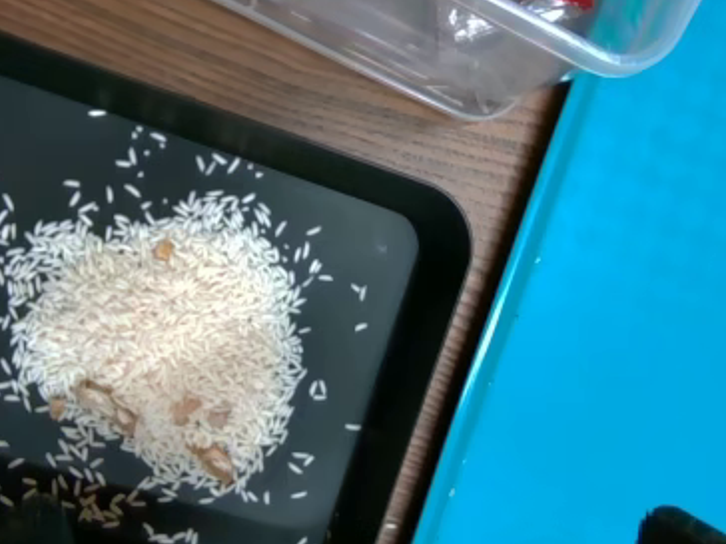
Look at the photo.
Give me the range from the camera to the spot at (363, 264). (in inches)
Answer: ~10.9 inches.
Find the depth of the spot at (443, 60). (in inches)
Answer: ~10.6 inches.
Give the depth of the spot at (659, 248) relative to the camera. (in inches)
Answer: ~11.8 inches.
Could you estimate how far the spot at (362, 431) is from the camera in inches?
Answer: ~11.0 inches.
How much distance separates the camera from the spot at (302, 493) in inches?
Answer: ~10.9 inches.
